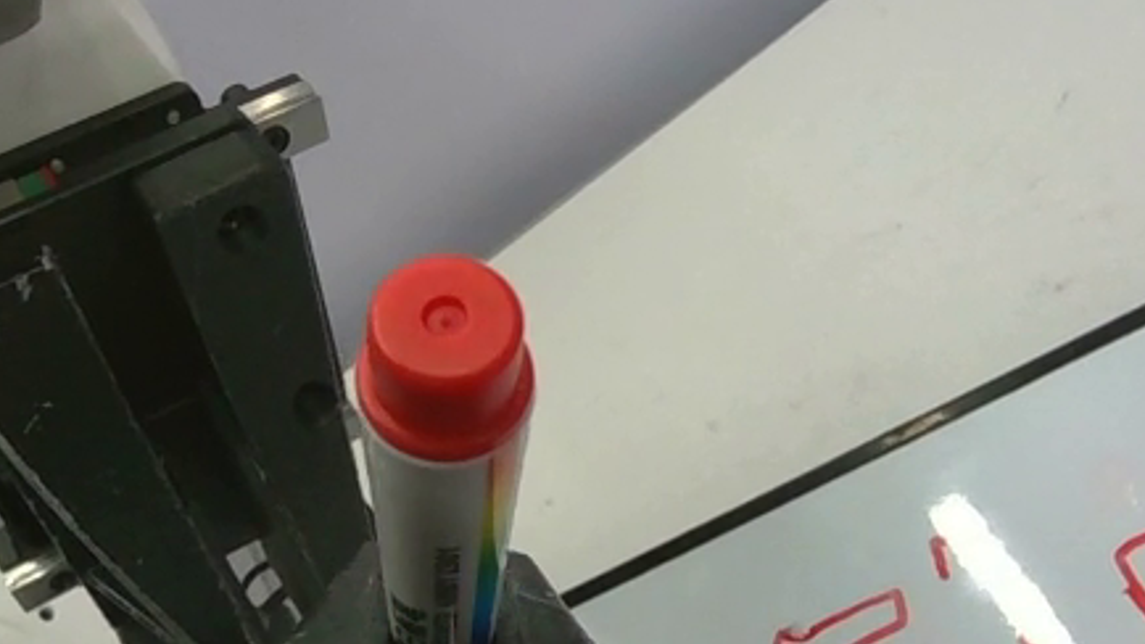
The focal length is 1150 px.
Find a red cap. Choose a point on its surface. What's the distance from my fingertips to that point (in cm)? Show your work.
Where the fingertips would meet: at (440, 577), depth ≈ 14.9 cm
Red cap: at (444, 370), depth ≈ 6.5 cm
Forward = object depth - fingertip depth = 6.5 - 14.9 = -8.4 cm
Right of the fingertips ≈ 0.2 cm
Down from the fingertips ≈ -2.2 cm
Distance = √(forward² + right² + down²) = √((-8.4)² + 0.2² + (-2.2)²) = 8.7 cm
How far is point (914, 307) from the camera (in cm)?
59.5
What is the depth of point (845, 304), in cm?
61.7
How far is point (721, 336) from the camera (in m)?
0.643
